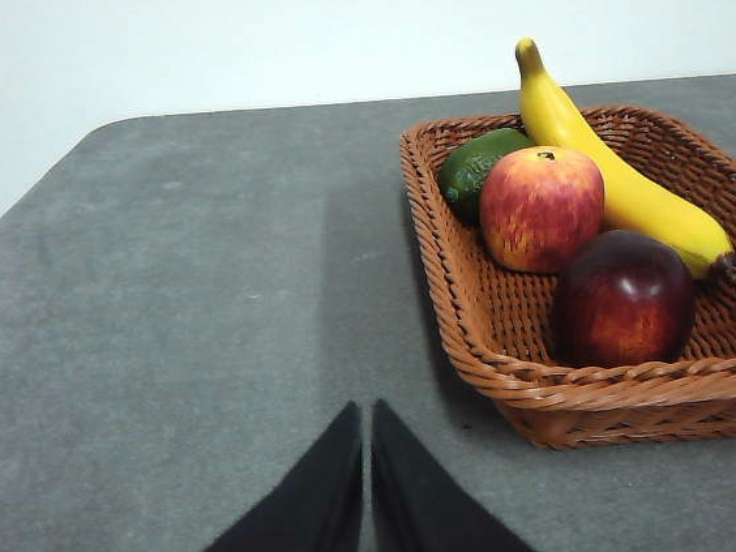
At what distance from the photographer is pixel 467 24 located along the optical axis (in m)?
0.655

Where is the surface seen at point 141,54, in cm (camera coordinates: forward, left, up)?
(65.6, 24.9, 24.5)

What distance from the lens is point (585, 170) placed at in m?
0.327

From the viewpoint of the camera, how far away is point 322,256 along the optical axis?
40.8cm

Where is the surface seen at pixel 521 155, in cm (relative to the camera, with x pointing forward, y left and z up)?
(33.9, -8.8, 6.9)

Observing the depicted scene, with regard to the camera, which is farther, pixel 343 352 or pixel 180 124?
pixel 180 124

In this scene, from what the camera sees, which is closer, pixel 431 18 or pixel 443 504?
pixel 443 504

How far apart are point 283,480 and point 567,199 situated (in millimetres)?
268

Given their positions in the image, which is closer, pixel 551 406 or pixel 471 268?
pixel 551 406

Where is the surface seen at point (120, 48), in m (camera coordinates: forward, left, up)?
(0.653, 0.271, 0.249)

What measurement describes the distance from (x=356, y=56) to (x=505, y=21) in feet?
0.550

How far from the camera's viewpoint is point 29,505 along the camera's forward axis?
0.819 ft

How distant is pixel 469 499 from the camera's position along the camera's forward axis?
3.30 inches

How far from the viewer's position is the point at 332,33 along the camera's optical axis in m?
0.653

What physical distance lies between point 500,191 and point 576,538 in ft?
0.600

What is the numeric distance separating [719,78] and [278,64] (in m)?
0.510

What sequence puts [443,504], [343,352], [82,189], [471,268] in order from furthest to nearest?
[82,189] > [471,268] > [343,352] > [443,504]

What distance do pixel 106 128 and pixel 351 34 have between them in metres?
0.298

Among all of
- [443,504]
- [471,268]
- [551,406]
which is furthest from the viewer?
[471,268]

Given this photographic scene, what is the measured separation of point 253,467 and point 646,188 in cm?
27.1

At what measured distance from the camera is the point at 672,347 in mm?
254

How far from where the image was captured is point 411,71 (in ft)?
2.233

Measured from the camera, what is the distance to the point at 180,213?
0.475 meters
